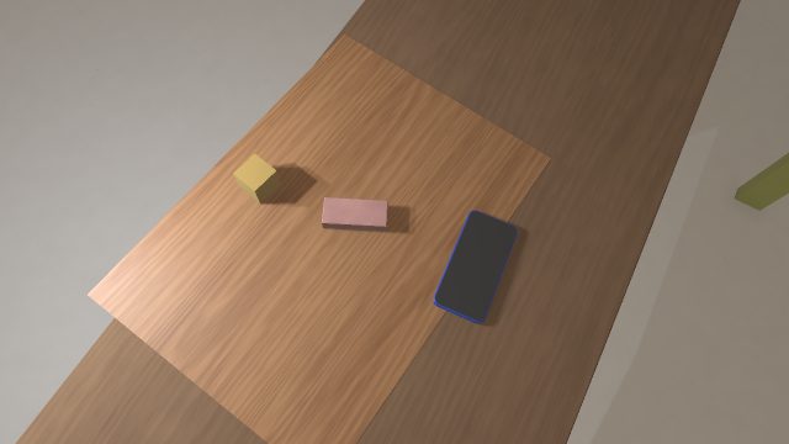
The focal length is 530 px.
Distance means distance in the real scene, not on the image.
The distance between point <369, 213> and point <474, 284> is 0.159 metres.
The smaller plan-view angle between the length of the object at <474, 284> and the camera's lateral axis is 66°.
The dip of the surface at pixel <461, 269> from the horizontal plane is 0°.
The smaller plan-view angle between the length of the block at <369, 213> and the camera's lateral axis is 2°.
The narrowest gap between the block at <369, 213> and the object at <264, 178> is 0.066 metres.
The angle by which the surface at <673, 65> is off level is 0°.
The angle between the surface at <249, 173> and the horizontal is 0°.
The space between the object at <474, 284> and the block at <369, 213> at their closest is 0.089 metres.
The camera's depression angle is 67°.
